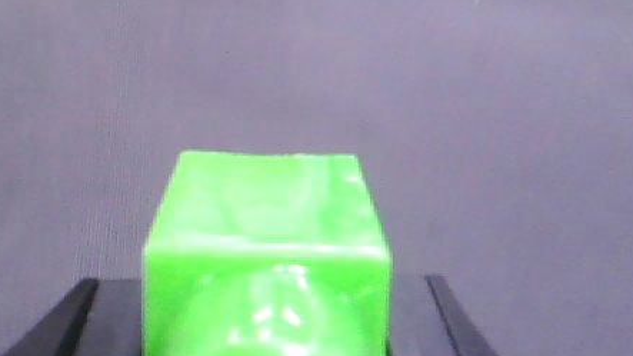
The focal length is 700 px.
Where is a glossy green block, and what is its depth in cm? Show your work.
Pixel: (267, 255)
Edge pixels: (144, 324), (385, 326)
Apparent size = sqrt((385 - 144)^2 + (326 - 324)^2) = 241 px
Actual size ≈ 3.3 cm
Depth = focal length * actual size / apparent size = 700 * 3.3 / 241 = 9.6 cm
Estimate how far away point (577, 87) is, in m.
0.73
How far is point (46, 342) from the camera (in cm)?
9.8
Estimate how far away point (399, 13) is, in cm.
81.6
